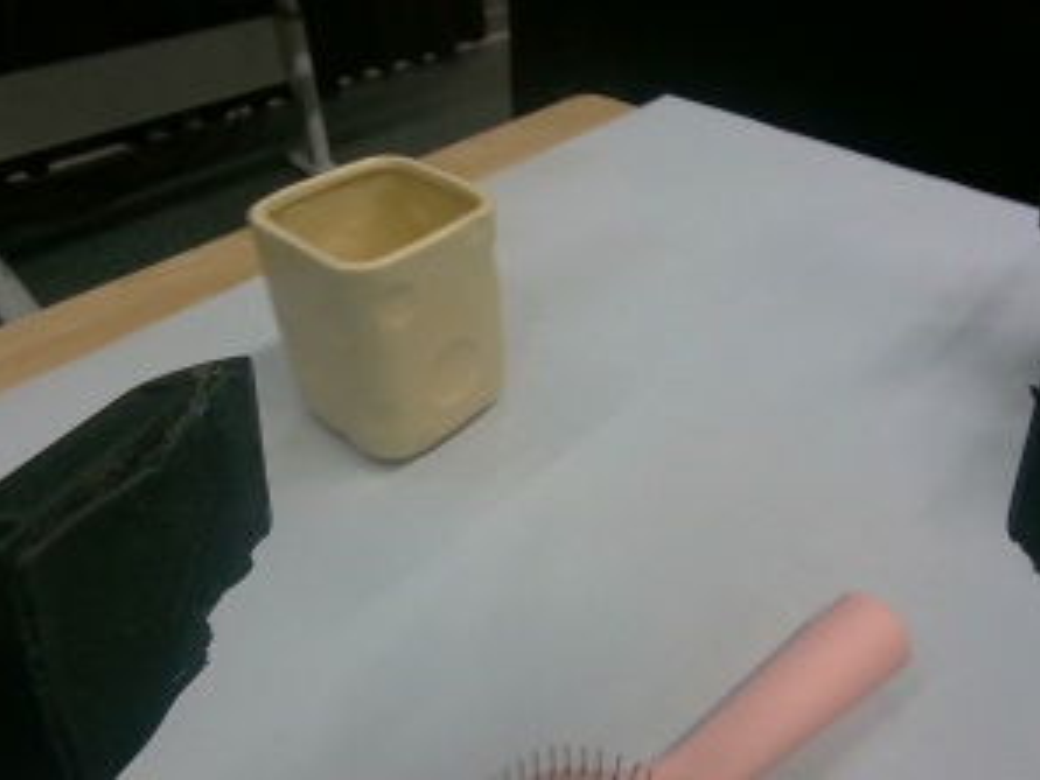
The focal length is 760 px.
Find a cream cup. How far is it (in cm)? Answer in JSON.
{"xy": [383, 302], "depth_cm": 29.0}
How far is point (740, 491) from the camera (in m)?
0.342
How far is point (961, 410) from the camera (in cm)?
38.3
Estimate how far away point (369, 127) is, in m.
2.066
